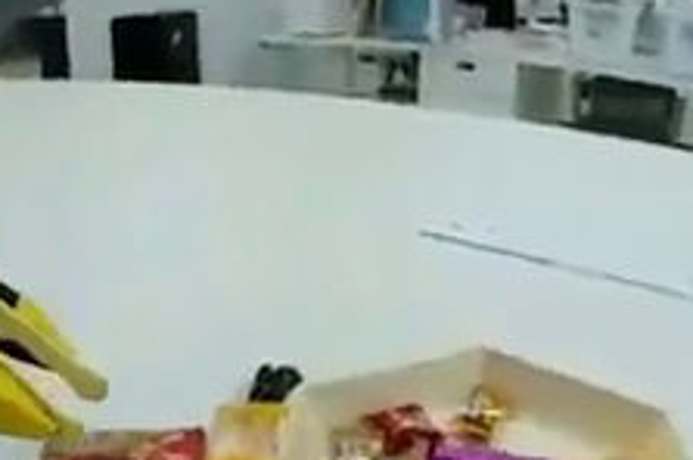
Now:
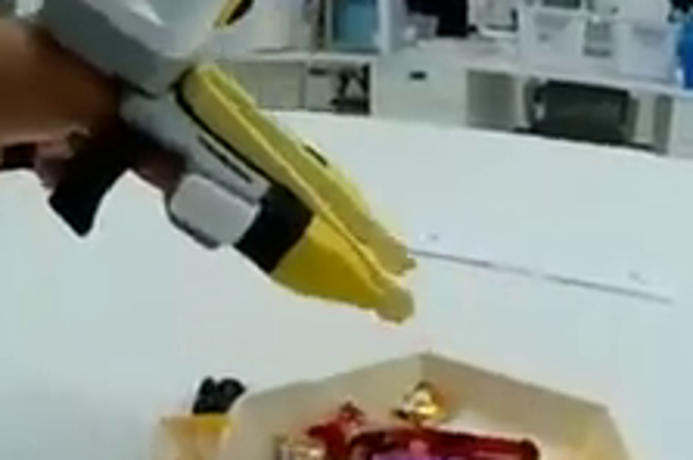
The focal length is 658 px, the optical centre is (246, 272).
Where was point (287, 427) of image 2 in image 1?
[346, 419]
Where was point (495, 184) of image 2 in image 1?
[548, 180]
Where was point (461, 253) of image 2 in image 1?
[517, 247]
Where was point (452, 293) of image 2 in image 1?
[507, 289]
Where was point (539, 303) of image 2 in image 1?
[594, 302]
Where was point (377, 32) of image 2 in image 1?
[428, 20]
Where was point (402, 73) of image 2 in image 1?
[450, 62]
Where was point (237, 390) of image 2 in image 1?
[295, 378]
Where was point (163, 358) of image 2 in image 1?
[219, 343]
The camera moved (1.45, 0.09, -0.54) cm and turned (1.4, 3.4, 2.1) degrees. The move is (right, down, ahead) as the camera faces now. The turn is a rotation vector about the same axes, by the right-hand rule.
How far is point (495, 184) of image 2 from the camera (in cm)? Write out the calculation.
Same point in image 1: (548, 180)
Lens distortion: too large to triangulate
Depth ≈ 80.0 cm
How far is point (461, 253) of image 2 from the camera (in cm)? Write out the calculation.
Same point in image 1: (517, 247)
Lens distortion: too large to triangulate
Depth ≈ 58.9 cm
